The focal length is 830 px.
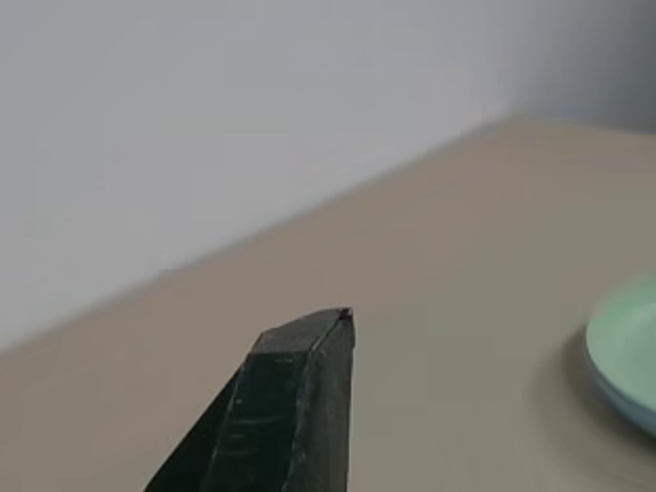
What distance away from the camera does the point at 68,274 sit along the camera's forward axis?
2.057ft

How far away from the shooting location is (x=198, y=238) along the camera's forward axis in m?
0.699

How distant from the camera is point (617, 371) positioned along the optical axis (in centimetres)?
42.8

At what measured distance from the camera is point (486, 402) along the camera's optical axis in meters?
0.436

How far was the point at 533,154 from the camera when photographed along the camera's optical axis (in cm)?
79.7

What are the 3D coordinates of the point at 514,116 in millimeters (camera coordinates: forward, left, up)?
(918, -210, 146)

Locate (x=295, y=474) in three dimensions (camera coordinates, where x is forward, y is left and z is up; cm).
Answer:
(6.7, 0.2, -1.8)

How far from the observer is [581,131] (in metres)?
0.836

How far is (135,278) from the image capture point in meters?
0.667

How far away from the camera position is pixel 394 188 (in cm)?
76.5

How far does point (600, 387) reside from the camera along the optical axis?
408 millimetres
